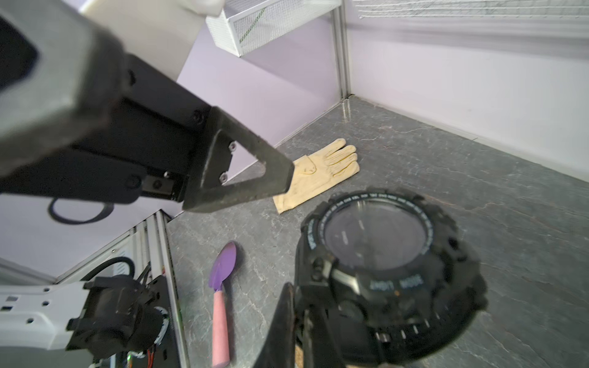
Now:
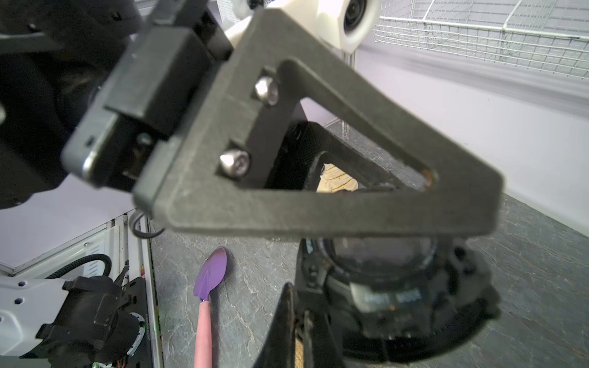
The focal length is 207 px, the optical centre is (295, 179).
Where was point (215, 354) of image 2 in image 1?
[232, 337]
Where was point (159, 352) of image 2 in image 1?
[182, 340]
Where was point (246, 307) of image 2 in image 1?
[257, 293]
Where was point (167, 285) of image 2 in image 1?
[185, 280]
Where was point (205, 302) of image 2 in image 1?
[219, 291]
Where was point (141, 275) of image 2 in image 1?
[162, 273]
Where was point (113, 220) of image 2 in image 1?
[135, 227]
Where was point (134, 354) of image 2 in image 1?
[161, 343]
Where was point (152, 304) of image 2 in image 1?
[174, 299]
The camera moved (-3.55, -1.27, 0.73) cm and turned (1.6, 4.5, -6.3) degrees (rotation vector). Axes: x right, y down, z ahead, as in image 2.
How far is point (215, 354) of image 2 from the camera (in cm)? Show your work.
Match in image 1: (232, 337)
Lens distortion: small, but non-square pixels can throw off triangulation
Depth by eye ≈ 32.3 cm
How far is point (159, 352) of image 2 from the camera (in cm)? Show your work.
Match in image 1: (182, 340)
Lens distortion: small, but non-square pixels can throw off triangulation
Depth by eye ≈ 33.5 cm
